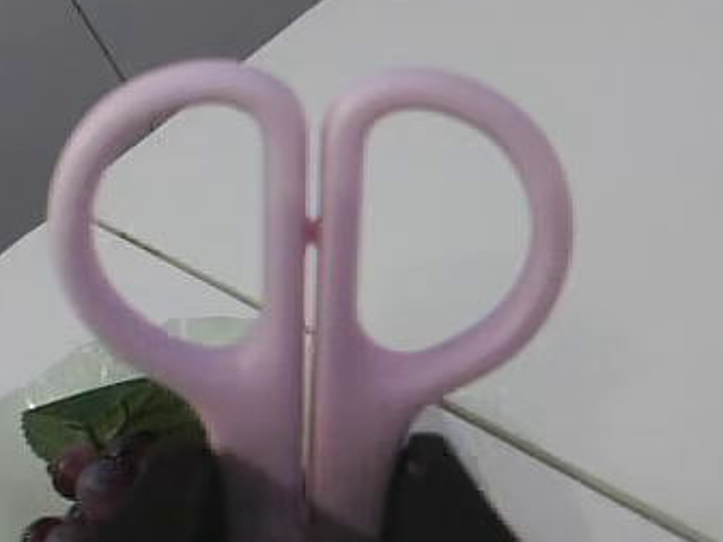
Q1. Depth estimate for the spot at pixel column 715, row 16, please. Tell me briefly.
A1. It's about 55.7 cm away.

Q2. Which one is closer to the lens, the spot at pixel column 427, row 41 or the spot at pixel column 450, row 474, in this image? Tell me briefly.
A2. Pretty sure it's the spot at pixel column 450, row 474.

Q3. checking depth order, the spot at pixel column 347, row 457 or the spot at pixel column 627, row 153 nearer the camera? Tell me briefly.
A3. It looks like the spot at pixel column 347, row 457 is nearer.

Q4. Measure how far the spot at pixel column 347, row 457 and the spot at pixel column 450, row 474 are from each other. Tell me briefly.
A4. About 1.2 cm.

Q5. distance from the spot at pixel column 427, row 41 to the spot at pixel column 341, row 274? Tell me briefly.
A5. They're about 59.2 cm apart.

